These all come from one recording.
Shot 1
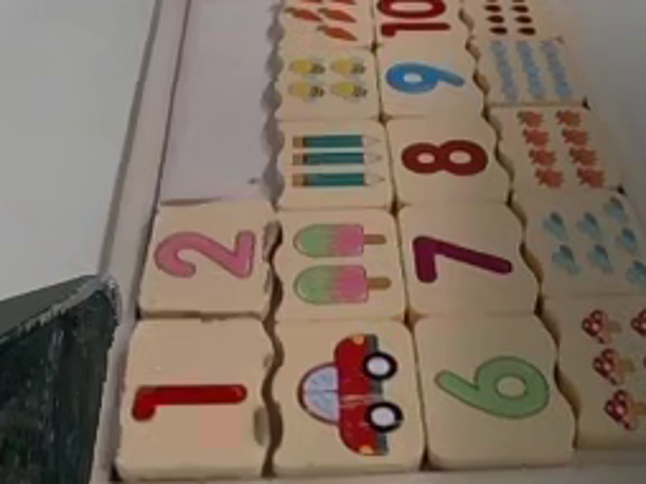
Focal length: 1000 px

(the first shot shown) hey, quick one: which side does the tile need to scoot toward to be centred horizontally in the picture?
right
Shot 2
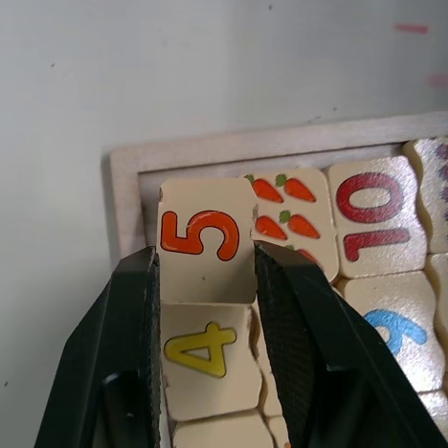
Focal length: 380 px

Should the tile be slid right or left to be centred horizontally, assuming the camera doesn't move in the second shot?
left
